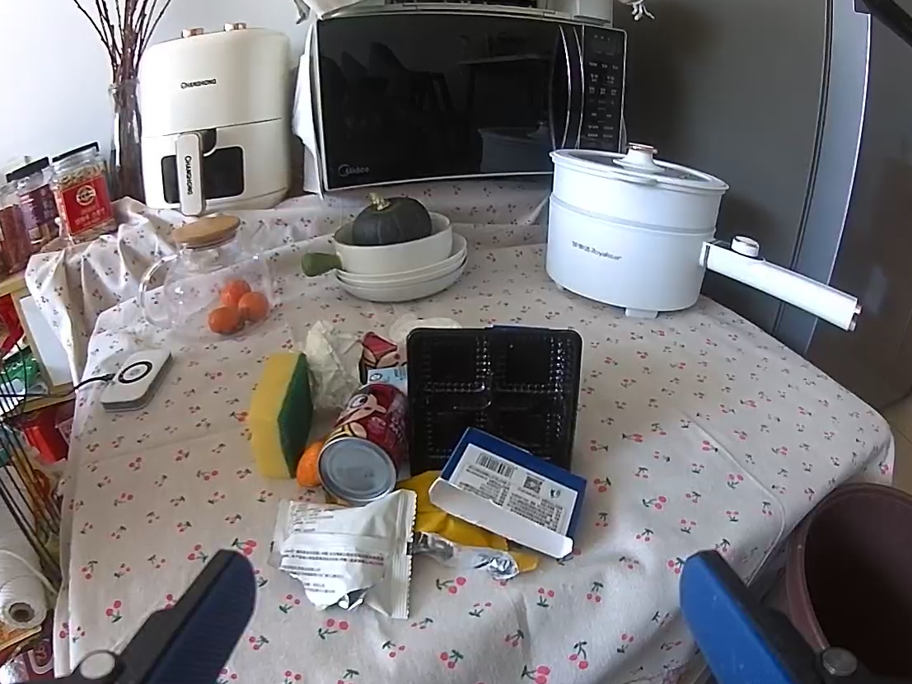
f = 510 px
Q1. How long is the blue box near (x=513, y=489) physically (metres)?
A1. I'd guess 0.090m.

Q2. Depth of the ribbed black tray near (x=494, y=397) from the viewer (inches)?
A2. The depth is 13.7in.

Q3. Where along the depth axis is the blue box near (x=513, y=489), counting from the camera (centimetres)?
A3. Its depth is about 31.3cm.

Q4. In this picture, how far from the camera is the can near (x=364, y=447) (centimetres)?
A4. Its depth is about 30.3cm.

